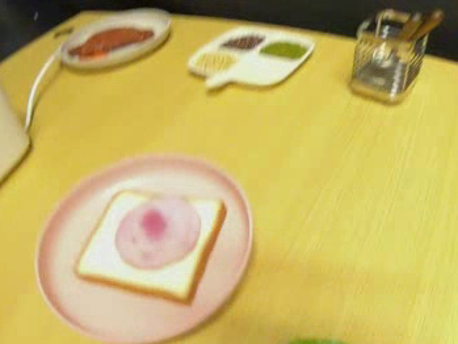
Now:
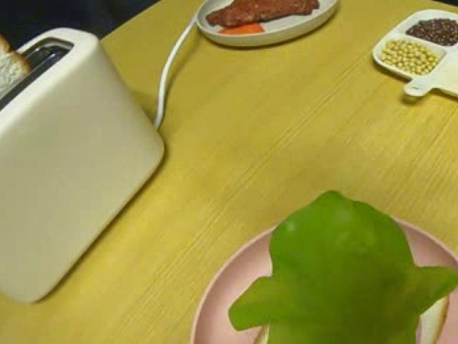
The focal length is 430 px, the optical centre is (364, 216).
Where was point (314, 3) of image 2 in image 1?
[150, 33]
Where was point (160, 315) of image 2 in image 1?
[21, 254]
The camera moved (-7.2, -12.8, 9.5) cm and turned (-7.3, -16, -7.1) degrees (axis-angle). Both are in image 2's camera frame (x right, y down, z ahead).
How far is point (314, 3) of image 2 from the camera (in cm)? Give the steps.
Match in image 1: (150, 33)
Lens distortion: too large to triangulate
Depth ≈ 52.3 cm
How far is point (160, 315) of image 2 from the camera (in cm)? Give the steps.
Match in image 1: (21, 254)
Lens distortion: too large to triangulate
Depth ≈ 30.3 cm
